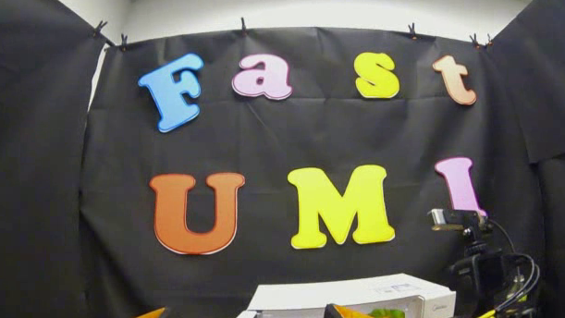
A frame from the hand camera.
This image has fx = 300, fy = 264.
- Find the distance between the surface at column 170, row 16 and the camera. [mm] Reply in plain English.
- It's about 1647 mm away.
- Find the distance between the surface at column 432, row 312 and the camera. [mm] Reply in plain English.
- It's about 410 mm away.
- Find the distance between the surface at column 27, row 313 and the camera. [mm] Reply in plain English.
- It's about 475 mm away.
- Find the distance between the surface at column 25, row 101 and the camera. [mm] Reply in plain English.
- It's about 633 mm away.
